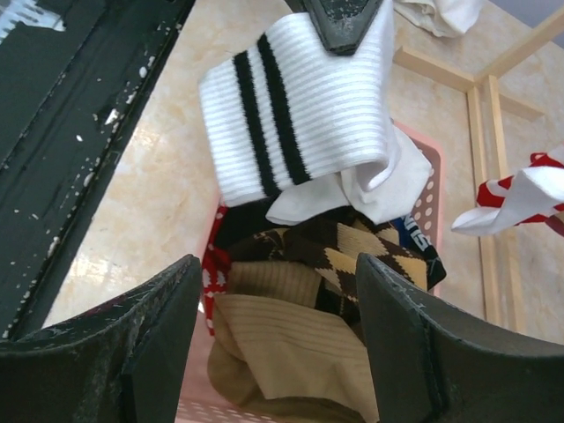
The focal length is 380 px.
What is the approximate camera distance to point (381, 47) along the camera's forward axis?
0.158m

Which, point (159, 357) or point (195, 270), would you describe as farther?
point (195, 270)

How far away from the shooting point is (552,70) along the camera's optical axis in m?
0.679

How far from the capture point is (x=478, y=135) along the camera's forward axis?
522 millimetres

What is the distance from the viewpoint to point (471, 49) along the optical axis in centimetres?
60.2

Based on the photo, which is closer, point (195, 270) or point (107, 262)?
point (195, 270)

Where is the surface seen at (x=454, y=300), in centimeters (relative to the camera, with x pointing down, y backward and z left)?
(10.4, -43.8, -20.1)

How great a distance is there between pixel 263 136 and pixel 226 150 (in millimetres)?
20

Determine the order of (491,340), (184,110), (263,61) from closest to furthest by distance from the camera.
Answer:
(491,340)
(263,61)
(184,110)

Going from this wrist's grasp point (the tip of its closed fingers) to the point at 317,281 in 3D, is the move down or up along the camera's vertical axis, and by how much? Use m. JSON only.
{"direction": "down", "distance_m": 0.037}

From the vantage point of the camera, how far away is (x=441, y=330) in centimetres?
7.6

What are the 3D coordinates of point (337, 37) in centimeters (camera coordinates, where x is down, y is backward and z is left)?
(-6.9, -15.1, -2.2)

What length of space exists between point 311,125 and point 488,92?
47.1cm

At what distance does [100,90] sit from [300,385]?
1.040 ft

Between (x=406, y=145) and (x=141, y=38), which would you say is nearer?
(x=406, y=145)

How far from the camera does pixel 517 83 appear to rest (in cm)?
62.6

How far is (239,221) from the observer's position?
30.8 centimetres

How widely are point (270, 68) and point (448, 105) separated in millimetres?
457

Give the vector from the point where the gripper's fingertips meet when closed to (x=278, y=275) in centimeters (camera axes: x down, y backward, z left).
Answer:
(3.1, -16.5, 0.2)

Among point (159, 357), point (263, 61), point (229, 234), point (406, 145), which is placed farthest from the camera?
point (406, 145)

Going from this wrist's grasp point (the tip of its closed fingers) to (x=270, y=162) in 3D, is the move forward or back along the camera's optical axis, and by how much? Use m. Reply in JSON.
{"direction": "forward", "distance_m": 0.025}

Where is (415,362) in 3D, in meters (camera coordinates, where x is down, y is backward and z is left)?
(0.033, -0.081, -0.029)

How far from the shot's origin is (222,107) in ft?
0.596

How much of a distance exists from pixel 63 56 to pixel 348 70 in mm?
315

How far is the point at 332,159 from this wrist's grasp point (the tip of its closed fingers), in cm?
4.9

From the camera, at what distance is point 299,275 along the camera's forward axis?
0.316 meters

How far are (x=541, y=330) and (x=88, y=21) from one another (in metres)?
0.629
